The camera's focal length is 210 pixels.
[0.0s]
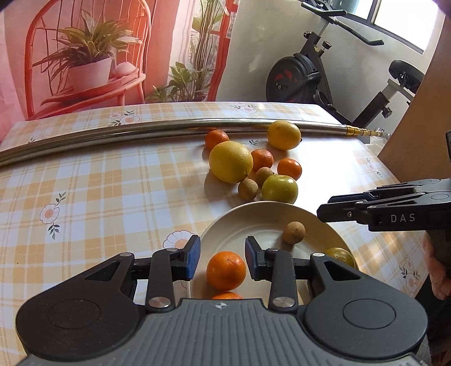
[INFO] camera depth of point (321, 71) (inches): 35.2
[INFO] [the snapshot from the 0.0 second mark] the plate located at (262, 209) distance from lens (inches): 8.9
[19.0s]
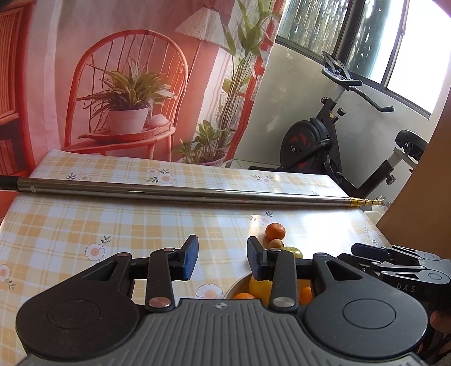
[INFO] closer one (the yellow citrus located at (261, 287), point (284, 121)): yellow citrus located at (261, 287)
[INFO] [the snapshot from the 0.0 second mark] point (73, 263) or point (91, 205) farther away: point (91, 205)
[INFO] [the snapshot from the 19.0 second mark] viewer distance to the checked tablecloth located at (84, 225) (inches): 10.6
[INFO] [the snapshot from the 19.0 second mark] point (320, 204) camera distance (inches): 18.9
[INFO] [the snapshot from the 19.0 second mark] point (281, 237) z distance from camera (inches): 13.6
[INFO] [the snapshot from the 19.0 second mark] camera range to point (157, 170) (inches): 17.3
